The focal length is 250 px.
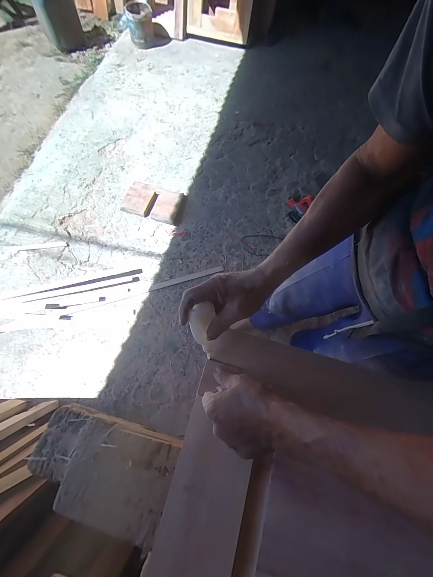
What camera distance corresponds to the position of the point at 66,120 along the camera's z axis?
4.978 feet

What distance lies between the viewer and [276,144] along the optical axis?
160.3 cm

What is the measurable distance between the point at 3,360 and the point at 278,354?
4.178ft

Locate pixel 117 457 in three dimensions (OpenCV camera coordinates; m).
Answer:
(-0.160, 0.272, 0.399)

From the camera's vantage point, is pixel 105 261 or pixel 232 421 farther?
pixel 105 261

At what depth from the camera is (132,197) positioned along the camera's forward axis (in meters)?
1.37

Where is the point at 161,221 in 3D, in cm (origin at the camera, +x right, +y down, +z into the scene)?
(-29.8, -36.6, 135.5)

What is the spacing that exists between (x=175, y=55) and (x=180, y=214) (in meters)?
1.34

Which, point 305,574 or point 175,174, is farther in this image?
point 175,174

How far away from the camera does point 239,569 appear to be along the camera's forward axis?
316 mm

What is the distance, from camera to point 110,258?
1.30 m

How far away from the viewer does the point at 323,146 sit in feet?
5.23

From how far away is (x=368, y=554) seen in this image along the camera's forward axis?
1.055 feet

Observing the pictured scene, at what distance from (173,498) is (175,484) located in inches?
0.65

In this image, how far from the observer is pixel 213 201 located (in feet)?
4.65

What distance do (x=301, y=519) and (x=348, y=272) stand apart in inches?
15.43

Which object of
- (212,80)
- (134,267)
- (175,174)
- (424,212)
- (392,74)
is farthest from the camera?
(212,80)

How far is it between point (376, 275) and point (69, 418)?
58.4 cm

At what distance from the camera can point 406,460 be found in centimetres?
20.0

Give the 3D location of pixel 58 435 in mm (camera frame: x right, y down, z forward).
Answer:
(-285, 266, 448)

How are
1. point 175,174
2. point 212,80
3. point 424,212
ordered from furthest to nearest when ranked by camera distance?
point 212,80
point 175,174
point 424,212

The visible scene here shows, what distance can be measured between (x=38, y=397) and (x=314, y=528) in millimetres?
1145

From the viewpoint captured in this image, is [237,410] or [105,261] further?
[105,261]
